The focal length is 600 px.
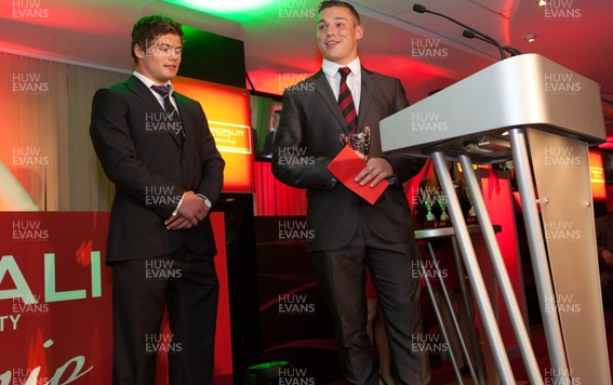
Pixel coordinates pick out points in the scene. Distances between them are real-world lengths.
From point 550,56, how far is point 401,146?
501 centimetres

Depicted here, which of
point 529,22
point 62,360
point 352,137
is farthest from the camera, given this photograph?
point 529,22

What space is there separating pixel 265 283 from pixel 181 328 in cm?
140

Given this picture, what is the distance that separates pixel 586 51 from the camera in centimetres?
555

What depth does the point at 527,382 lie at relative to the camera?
120 inches

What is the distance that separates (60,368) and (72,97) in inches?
161

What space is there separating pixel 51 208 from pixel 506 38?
14.1 ft

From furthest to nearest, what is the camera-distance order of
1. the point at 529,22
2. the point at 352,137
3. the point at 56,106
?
1. the point at 56,106
2. the point at 529,22
3. the point at 352,137

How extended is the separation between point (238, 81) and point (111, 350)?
2081 millimetres

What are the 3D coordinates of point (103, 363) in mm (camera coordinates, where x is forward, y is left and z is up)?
(2227, 754, -636)

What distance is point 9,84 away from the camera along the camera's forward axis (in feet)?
17.5

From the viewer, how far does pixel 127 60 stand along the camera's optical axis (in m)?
5.66

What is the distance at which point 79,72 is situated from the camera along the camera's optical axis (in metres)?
5.71

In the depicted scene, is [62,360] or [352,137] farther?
[62,360]

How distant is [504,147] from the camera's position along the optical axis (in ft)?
4.33

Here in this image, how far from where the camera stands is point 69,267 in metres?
2.16

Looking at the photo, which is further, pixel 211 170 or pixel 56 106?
pixel 56 106

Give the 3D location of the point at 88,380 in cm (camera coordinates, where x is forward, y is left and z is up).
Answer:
(218, 79, -68)

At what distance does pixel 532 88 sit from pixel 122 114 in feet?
4.47

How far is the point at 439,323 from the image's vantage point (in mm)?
3014

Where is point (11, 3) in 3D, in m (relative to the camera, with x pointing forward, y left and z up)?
(4.28, 2.11, 1.35)

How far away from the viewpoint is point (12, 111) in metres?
5.37

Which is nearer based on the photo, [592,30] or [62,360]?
[62,360]
